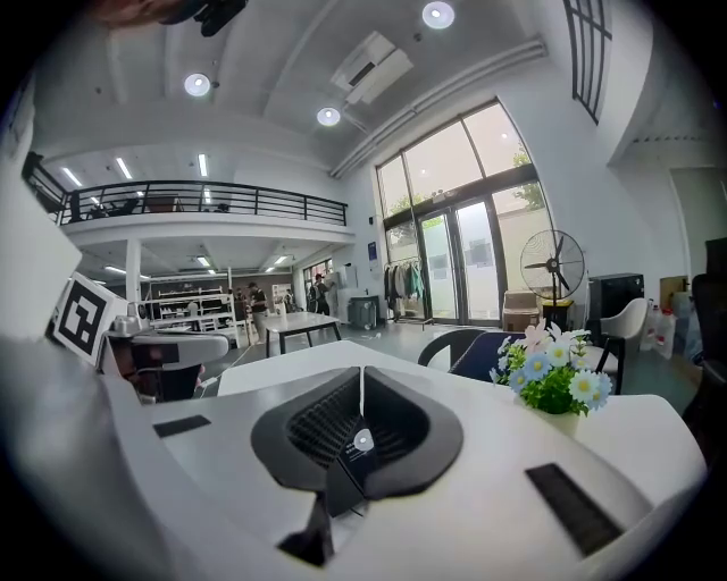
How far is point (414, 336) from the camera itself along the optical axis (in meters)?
2.997

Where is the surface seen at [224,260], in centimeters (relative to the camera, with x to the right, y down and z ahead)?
(-447.1, -75.3, 458.3)

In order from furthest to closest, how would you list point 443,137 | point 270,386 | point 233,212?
point 233,212
point 443,137
point 270,386

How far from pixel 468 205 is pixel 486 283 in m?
1.511

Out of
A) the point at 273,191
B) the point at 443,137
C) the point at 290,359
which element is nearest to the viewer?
the point at 290,359

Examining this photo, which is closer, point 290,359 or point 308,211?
point 290,359

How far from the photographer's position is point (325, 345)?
2.710 feet

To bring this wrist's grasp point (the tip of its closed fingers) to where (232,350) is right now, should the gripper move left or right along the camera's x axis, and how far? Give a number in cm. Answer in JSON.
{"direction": "left", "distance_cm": 271.2}

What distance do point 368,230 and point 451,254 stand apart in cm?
224.8

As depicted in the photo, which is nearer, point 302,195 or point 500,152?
point 500,152

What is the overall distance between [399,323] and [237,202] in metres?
4.951

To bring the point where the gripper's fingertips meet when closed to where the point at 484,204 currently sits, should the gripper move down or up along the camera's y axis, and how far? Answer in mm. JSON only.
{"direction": "up", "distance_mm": 1518}

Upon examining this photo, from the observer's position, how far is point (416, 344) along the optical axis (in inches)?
102.94

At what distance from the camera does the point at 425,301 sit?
3652 mm

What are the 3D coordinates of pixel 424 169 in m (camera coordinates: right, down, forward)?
(1.392, -2.651, 3.427)

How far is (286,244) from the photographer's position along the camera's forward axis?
15.248ft

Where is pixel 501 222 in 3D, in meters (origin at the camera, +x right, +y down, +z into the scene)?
(2.403, -1.068, 2.439)

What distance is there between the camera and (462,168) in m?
2.762

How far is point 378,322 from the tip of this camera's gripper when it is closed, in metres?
4.230

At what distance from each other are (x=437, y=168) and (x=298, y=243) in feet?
13.241

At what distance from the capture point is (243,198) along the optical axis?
137.14 inches

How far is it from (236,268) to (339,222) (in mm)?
4066

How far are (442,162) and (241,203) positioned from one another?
187.30 inches

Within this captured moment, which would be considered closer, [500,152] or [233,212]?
[500,152]

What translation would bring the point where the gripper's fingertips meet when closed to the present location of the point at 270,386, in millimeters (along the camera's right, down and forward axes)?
(-275, 258, 331)

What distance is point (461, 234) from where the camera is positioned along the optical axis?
3038 millimetres

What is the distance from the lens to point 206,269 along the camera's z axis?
4.510 m
